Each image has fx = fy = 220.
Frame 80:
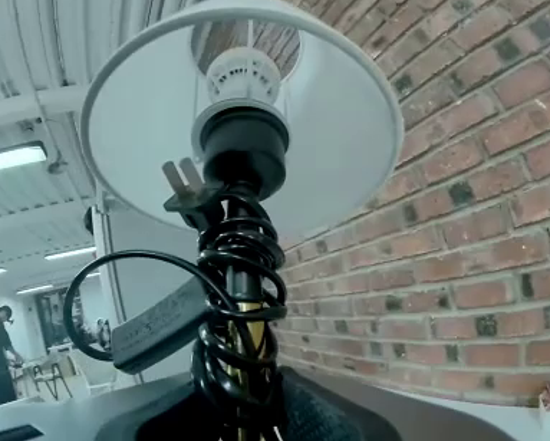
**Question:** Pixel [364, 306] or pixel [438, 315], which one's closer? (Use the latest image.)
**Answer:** pixel [438, 315]

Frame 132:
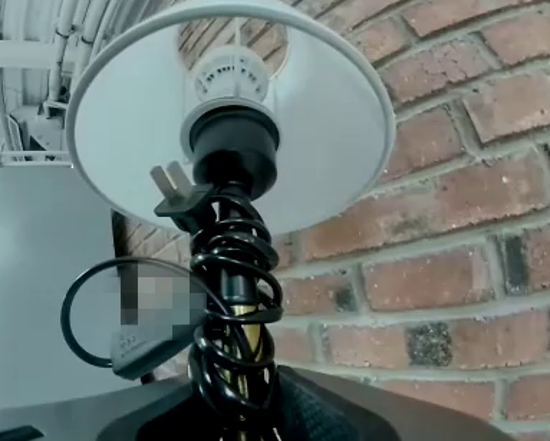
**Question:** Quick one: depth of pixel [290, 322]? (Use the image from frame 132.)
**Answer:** approx. 247 mm

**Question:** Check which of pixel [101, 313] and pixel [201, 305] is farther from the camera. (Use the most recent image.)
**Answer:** pixel [101, 313]

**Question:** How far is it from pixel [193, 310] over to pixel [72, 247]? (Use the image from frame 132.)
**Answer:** approx. 765 mm

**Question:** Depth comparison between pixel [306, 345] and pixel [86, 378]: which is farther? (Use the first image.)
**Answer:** pixel [86, 378]

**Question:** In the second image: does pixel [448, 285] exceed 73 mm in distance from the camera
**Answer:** yes

